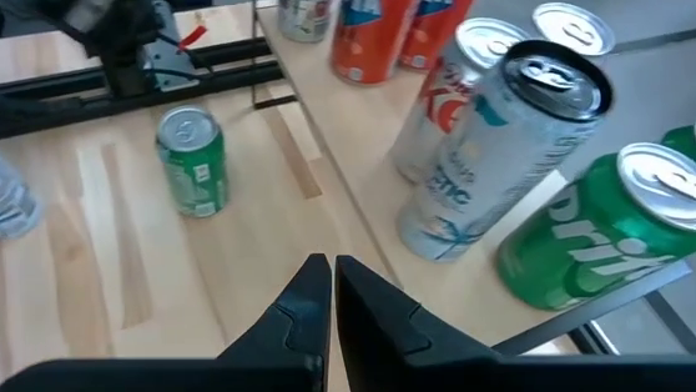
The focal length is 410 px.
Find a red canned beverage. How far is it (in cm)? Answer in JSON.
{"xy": [435, 15], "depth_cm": 35.6}
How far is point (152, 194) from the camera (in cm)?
47.6
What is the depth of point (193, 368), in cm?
3.5
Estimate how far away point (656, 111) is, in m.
1.884
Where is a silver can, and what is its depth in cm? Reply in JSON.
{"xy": [541, 104], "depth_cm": 17.9}
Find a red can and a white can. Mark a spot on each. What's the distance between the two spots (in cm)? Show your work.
Red can: at (377, 5), depth ≈ 32.0 cm
White can: at (485, 35), depth ≈ 25.8 cm
Gap across the image ≈ 7.6 cm
Depth gap = 32.0 - 25.8 = 6.2 cm
Distance = √(gap across the image² + depth gap²) = √(7.6² + 6.2²) = 9.8 cm
